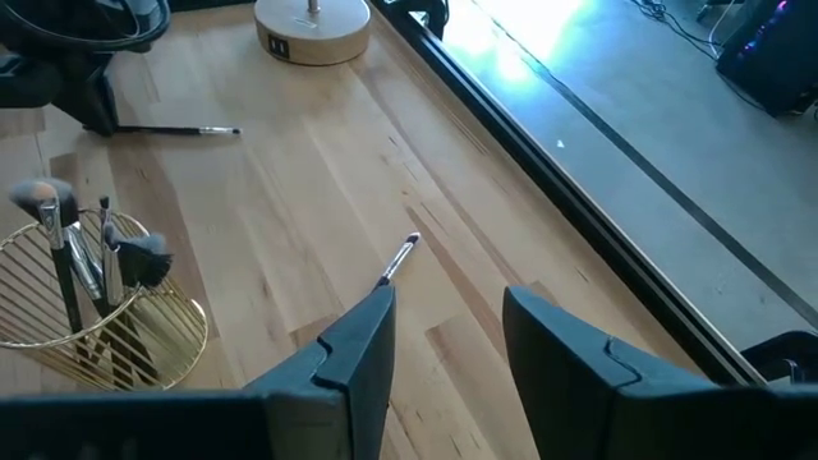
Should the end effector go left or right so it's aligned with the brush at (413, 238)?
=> left
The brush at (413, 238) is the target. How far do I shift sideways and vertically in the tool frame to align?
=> 1.4 cm left, then 7.9 cm down
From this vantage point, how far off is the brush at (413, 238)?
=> 36.6 cm
